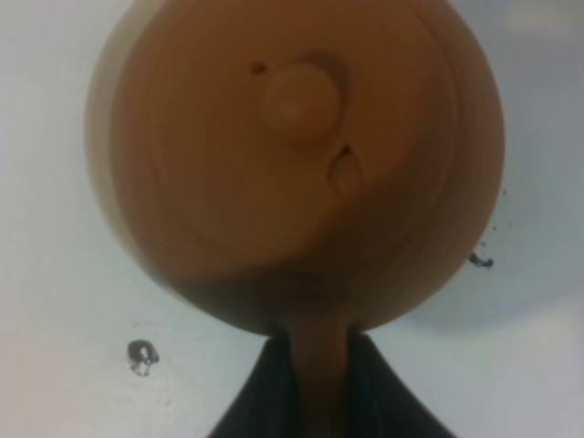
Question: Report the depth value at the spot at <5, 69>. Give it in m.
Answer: 0.166

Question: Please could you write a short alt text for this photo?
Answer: A blurry close-up from a gripper camera shows a round, orange-brown object with a raised knob above a pale, marked surface.

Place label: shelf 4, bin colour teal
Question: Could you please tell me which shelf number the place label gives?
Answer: The label gives shelf 4.

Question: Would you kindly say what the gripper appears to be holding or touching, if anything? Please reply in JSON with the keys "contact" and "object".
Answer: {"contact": "unclear", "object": "round orange-brown item directly in front of the gripper"}

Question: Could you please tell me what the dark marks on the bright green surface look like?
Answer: The surface is whitish, with small dark specks.

